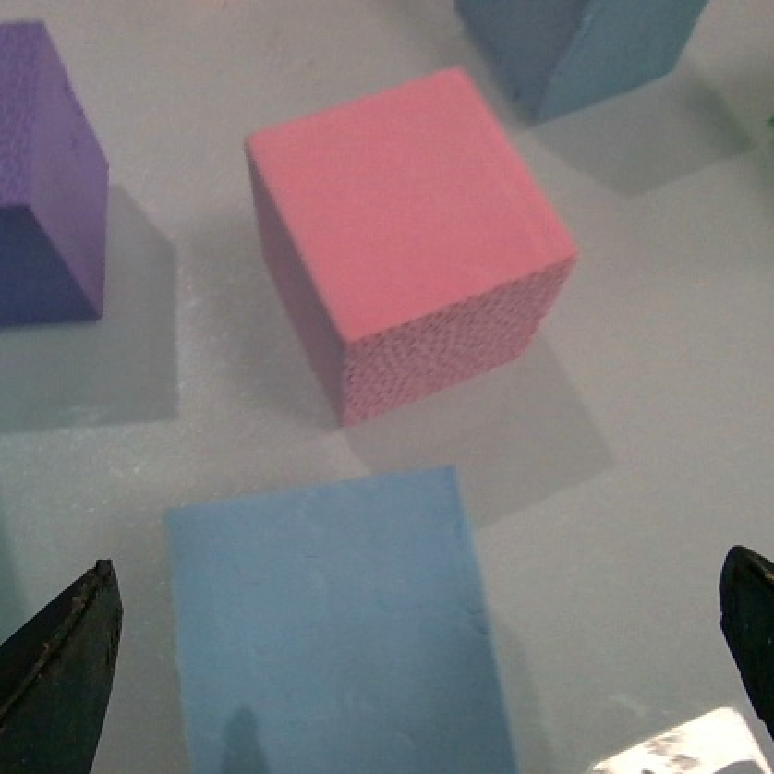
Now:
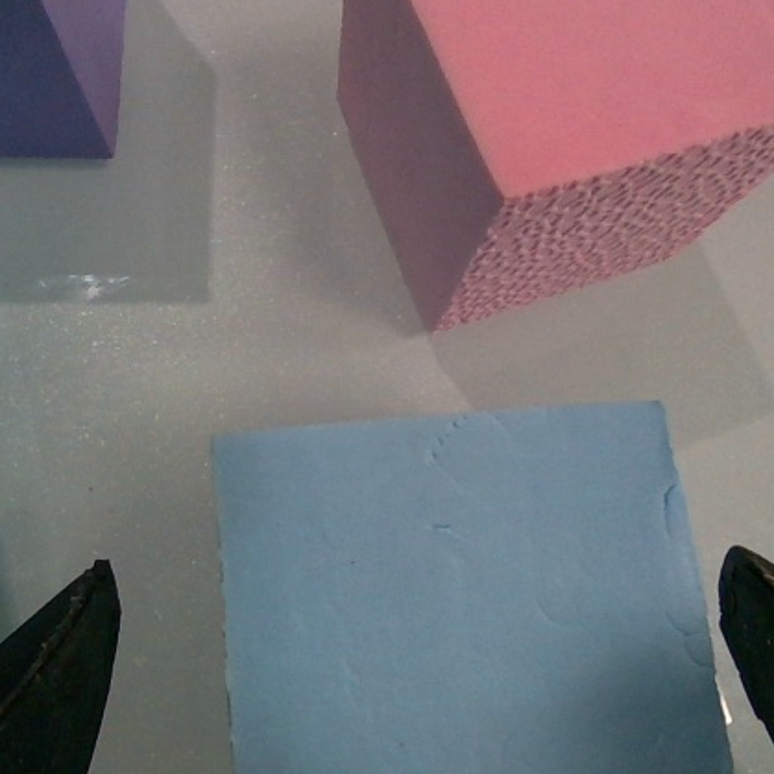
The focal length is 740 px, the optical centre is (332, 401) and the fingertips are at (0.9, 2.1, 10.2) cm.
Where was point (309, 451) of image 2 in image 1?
[226, 516]
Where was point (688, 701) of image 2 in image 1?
[471, 656]
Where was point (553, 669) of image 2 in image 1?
[384, 642]
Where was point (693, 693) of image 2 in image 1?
[475, 651]
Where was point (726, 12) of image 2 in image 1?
[489, 205]
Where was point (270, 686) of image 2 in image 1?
[204, 664]
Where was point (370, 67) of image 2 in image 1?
[273, 247]
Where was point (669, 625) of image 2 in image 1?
[460, 608]
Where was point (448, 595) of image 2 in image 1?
[316, 600]
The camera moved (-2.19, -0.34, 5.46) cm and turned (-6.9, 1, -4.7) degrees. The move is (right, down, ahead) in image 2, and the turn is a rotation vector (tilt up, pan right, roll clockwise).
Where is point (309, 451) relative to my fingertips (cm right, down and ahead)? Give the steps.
In image 1: (226, 516)
Lens distortion: small
Corrected for the turn = (226, 516) rotated by (6.9, -1, 4.7) degrees = (209, 417)
Disparity in x = 209 - 309 = -100 px
Pixels from centre = 209 - 332 = -123 px
Depth = (focal length × move right - pixels from centre × move ahead) / disparity = (740 × (-2.19) - (-123) × 5.46) / (-100) = (-1620.6 - (-671.58)) / (-100) = -949.02 / (-100) = 9.5 cm
Right of the camera = (x - centre x) × depth / focal length = (309 - 332) × 9.5 / 740 = -0.3 cm
Down from the camera = (y - centre y) × depth / focal length = (451 - 401) × 9.5 / 740 = 0.6 cm
Offset = (right, down, depth) - fingertips = (-0.3, 0.6, 9.5) - (0.9, 2.1, 10.2) = (-1.2, -1.5, -0.7) cm
Is that point where the fingertips would close? maybe
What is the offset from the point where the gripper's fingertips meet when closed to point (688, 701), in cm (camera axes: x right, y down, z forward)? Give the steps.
In image 1: (471, 656)
Lens distortion: small
Corrected for the turn = (471, 656) rotated by (6.9, -1, 4.7) degrees = (436, 569)
Disparity in x = 436 - 688 = -252 px
Pixels from centre = 436 - 332 = 104 px
Depth = (focal length × move right - pixels from centre × move ahead) / disparity = (740 × (-2.19) - 104 × 5.46) / (-252) = (-1620.6 - 567.84) / (-252) = -2188.44 / (-252) = 8.7 cm
Right of the camera = (x - centre x) × depth / focal length = (688 - 332) × 8.7 / 740 = 4.2 cm
Down from the camera = (y - centre y) × depth / focal length = (701 - 401) × 8.7 / 740 = 3.5 cm
Offset = (right, down, depth) - fingertips = (4.2, 3.5, 8.7) - (0.9, 2.1, 10.2) = (3.3, 1.4, -1.5) cm
Is that point where the fingertips would close? maybe
